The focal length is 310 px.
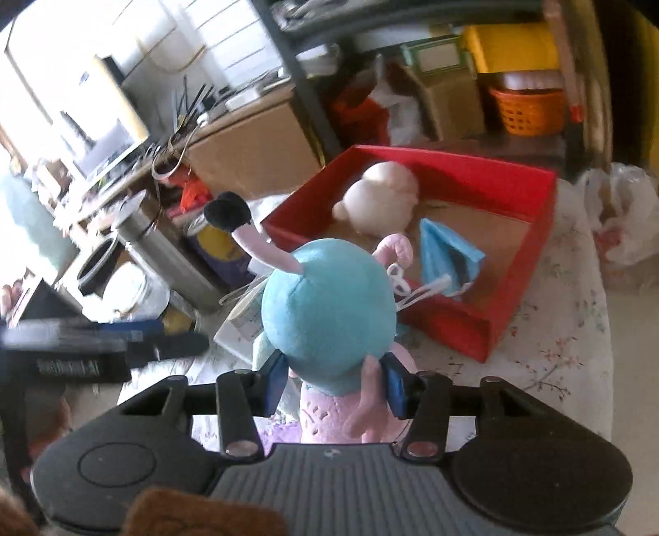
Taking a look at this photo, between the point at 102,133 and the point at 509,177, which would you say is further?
the point at 102,133

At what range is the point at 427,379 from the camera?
87mm

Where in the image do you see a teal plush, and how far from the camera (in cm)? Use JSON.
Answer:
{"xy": [330, 309], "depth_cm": 11.0}

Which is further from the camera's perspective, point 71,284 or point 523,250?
point 71,284

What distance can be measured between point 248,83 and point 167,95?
0.492 m

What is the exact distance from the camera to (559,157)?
0.490 metres

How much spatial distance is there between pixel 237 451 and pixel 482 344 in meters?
0.189

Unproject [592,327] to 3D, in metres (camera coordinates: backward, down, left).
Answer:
(-0.191, 0.035, -0.222)

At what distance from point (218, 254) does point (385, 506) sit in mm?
353

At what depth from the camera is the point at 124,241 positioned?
29.6 cm

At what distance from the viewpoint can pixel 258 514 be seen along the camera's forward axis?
0.037 meters

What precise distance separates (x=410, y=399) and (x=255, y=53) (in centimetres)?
106.9

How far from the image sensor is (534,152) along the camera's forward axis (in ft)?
1.726

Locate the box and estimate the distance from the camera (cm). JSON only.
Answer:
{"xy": [474, 330], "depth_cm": 18.9}

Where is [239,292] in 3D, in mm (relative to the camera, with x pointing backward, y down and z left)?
(-402, 7, 124)

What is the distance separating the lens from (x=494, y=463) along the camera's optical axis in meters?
0.047

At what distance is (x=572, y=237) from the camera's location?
24.6 centimetres

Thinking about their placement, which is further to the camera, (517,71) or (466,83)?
(466,83)

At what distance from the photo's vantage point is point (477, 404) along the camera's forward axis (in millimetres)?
76
